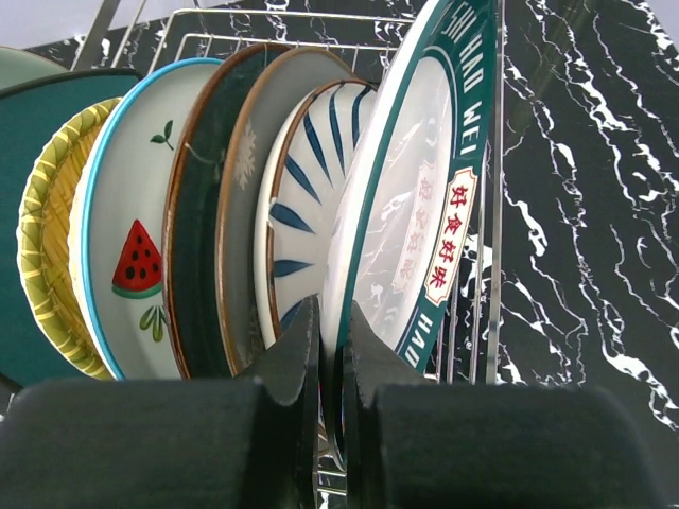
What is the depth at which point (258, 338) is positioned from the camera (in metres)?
0.16

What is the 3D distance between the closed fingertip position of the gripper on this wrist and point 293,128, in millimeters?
79

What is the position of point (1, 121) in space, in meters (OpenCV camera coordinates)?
(-0.172, -0.069, 0.207)

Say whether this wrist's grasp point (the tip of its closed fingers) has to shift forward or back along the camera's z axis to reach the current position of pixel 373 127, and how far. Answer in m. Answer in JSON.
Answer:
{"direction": "back", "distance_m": 0.048}

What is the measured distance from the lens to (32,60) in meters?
0.24

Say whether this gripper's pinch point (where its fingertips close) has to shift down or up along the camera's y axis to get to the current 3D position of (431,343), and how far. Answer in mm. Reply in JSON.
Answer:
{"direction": "down", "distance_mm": 34}

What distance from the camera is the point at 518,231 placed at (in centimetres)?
35.6

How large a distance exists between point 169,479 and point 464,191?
250 millimetres

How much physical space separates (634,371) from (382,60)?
361 mm

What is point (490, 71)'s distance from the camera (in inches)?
8.09

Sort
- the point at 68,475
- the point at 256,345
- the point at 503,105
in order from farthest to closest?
the point at 503,105 > the point at 256,345 > the point at 68,475

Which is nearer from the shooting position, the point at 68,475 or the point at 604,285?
the point at 68,475

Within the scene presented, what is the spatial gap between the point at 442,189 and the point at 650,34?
35.9cm

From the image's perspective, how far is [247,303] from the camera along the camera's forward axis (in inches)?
6.02

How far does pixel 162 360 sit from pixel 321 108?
146mm

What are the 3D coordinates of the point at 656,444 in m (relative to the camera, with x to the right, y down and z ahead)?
(0.024, 0.014, 0.031)

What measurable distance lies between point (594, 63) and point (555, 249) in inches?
8.28

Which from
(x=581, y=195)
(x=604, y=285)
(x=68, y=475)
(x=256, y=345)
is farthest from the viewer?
(x=581, y=195)

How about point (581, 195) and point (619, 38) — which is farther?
point (619, 38)

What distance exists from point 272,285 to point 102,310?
7.2 centimetres

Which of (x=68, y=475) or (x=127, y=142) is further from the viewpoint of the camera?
(x=127, y=142)

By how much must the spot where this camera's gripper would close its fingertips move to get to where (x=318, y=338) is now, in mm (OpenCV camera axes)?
(-4, 2, -39)

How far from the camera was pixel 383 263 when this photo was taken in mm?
208

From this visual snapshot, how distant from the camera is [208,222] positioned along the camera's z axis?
144mm

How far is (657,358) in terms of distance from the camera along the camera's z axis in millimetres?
315

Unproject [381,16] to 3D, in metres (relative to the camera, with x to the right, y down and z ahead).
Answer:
(0.044, -0.263, 0.446)

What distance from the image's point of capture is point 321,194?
209 millimetres
